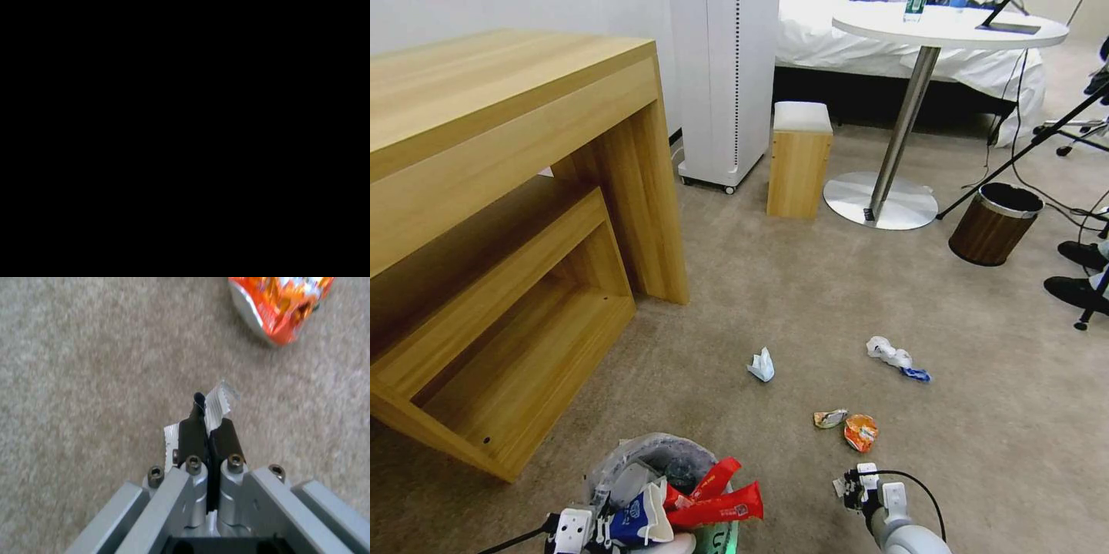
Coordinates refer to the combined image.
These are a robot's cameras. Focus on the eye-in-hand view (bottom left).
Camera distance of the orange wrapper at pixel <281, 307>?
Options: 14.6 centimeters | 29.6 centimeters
14.6 centimeters
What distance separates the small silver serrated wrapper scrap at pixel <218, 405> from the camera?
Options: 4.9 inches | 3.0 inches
4.9 inches
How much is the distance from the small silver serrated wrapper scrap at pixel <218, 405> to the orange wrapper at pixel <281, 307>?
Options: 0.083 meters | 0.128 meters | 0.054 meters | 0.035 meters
0.083 meters
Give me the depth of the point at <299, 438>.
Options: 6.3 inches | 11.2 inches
6.3 inches
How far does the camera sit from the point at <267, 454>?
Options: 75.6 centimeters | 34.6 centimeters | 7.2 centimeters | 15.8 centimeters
15.8 centimeters
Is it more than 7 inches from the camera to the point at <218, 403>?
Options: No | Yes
No
